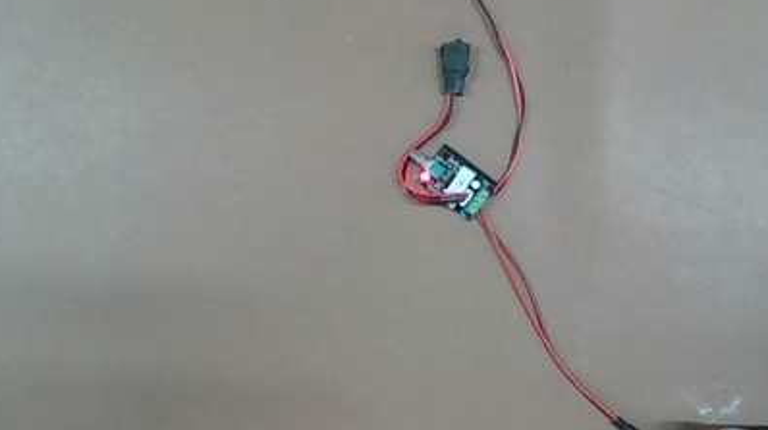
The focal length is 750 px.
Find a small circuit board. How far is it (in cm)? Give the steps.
Location: (454, 176)
Edge pixels: (428, 161), (483, 203)
Span in the image = √((483 − 428)² + (203 − 161)²) = 69 px
Real span ≈ 5.0 cm
Depth = focal length × real span / span in the image = 750 × 5.0 / 69 = 54.3 cm
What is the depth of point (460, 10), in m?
0.542
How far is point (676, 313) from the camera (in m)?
0.564
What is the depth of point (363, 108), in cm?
54.9
